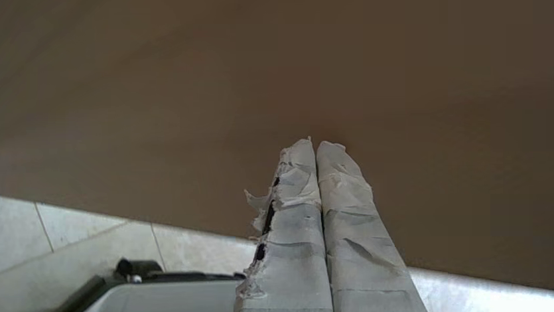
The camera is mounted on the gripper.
<question>Which has the larger distance to the camera, the spot at pixel (190, 283) or the spot at pixel (119, 239)?</question>
<answer>The spot at pixel (119, 239).</answer>
<question>please estimate depth for the spot at pixel (100, 235)</question>
<answer>80.4 centimetres.</answer>
<question>how far is it the spot at pixel (190, 283) to the spot at pixel (219, 307)</question>
<answer>6.8 centimetres.</answer>
<question>The spot at pixel (155, 305) is how far from the camera?</question>
<answer>61.0 centimetres.</answer>
<question>Tell me the distance between the camera and the spot at pixel (106, 295).</question>
<answer>56.5 centimetres.</answer>
<question>depth of the spot at pixel (219, 307)</question>
<answer>67.0 centimetres.</answer>
<question>Estimate how far the spot at pixel (106, 295) lies from the spot at pixel (65, 221) in the physical scene.</question>
<answer>26.3 centimetres.</answer>
